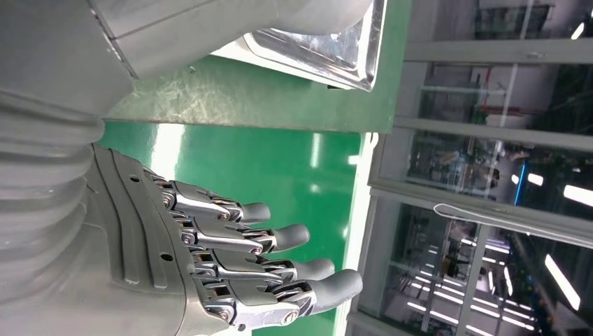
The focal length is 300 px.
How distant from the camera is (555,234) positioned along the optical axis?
2.071m

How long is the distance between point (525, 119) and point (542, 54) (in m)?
0.485

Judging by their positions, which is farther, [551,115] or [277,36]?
[551,115]

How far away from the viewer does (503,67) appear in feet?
7.859

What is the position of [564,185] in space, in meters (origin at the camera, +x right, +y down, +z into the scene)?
(1.966, 0.100, 2.189)

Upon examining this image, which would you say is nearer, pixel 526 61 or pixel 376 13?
pixel 376 13

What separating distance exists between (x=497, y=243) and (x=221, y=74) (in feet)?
9.430

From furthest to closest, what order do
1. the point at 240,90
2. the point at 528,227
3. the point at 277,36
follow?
1. the point at 528,227
2. the point at 240,90
3. the point at 277,36

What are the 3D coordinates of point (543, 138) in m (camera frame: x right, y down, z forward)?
(1.844, -0.243, 2.227)

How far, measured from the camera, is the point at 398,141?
2728 mm

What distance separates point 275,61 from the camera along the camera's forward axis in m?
0.226

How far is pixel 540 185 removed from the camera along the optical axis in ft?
7.441

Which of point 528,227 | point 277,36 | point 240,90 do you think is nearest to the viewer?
point 277,36

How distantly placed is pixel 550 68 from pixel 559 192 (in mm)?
921

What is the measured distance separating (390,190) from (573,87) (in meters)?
1.499

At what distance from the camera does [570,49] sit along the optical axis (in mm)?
2150

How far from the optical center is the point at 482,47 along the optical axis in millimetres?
2444

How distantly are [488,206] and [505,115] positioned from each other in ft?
2.439

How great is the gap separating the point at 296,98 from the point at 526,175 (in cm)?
261.3

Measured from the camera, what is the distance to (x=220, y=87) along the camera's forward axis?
11.51 inches

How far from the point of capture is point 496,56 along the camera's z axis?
2.401m

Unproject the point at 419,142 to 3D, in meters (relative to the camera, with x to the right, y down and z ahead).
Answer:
(1.102, -0.262, 2.708)

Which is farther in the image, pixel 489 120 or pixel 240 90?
pixel 489 120
